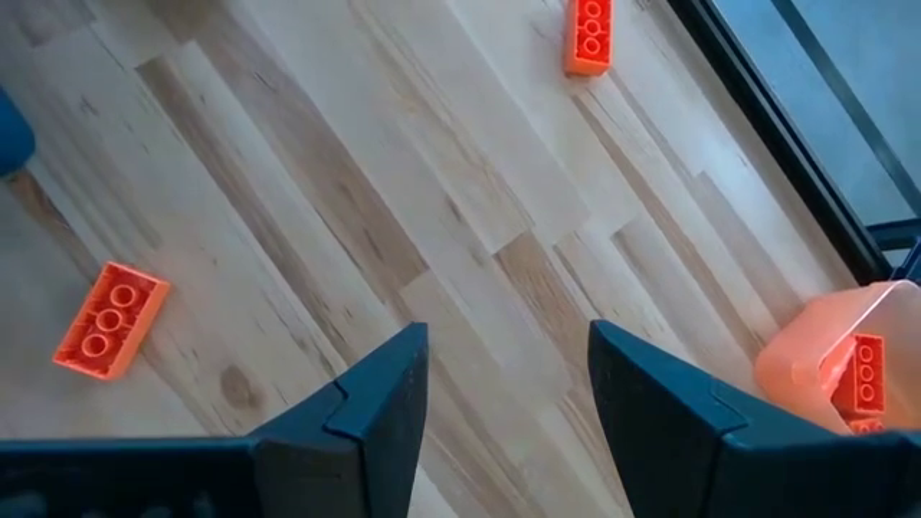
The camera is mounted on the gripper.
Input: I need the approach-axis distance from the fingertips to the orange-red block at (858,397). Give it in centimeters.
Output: 23.4 centimeters or so.
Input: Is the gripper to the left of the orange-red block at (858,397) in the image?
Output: yes
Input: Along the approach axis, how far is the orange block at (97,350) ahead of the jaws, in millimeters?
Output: That'd be 147 millimeters.
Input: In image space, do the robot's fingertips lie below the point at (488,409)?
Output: No.
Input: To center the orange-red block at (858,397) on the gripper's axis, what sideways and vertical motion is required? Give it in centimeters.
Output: Move 32.0 centimeters to the right and 19.4 centimeters down.
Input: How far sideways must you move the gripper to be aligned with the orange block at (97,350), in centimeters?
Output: Around 23.7 centimeters to the left.
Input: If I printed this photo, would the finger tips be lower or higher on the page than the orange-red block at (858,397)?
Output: In the photo, the finger tips appear higher than the orange-red block at (858,397).
